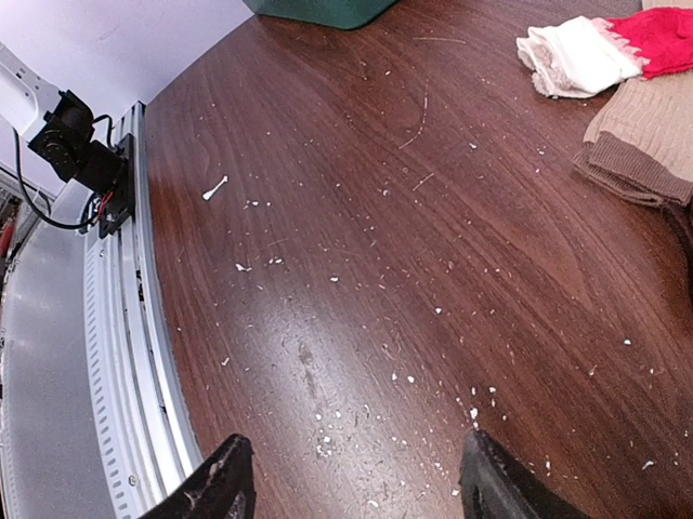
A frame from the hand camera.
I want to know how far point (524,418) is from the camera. About 161 mm
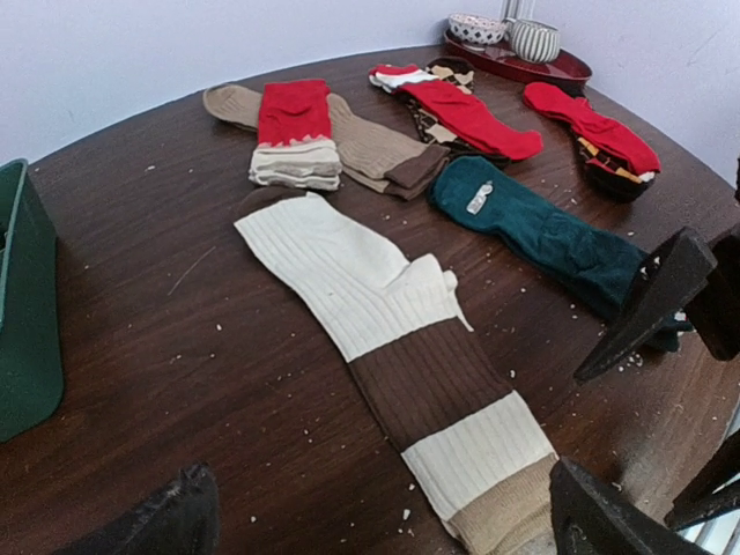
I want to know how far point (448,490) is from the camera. About 186 mm
